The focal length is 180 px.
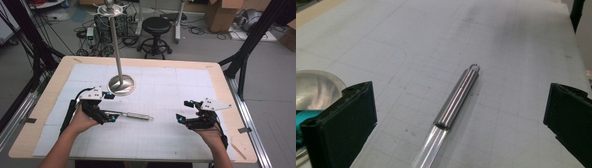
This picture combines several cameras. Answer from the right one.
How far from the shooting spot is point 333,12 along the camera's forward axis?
0.368m

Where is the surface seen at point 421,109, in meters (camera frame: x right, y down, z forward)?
(-0.028, 0.032, 0.221)

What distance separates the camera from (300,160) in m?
0.174

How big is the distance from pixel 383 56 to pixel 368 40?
54 mm

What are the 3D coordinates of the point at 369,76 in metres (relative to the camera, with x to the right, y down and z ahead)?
(-0.108, -0.011, 0.253)

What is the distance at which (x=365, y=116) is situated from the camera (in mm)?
73

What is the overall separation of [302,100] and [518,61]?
1.015ft

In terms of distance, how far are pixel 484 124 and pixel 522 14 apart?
0.314 metres

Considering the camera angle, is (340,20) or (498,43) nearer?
(498,43)

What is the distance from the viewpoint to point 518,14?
403mm

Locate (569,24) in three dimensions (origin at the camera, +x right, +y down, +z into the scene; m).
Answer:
(0.276, -0.132, 0.385)

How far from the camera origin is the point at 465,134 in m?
0.203

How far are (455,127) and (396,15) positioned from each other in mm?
282

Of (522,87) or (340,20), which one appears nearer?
(522,87)

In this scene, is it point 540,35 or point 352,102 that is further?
point 540,35

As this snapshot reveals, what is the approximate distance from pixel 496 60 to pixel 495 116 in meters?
0.108

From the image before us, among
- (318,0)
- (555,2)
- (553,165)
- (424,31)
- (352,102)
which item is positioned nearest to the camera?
(352,102)

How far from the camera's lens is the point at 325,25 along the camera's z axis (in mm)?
333

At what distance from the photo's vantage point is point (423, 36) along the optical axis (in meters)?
0.324

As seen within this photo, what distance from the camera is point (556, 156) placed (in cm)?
19.1

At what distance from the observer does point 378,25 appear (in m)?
0.341

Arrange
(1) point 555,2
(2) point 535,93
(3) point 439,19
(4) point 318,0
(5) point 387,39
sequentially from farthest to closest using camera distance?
(4) point 318,0 > (1) point 555,2 > (3) point 439,19 > (5) point 387,39 > (2) point 535,93

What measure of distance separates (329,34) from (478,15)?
30.1cm
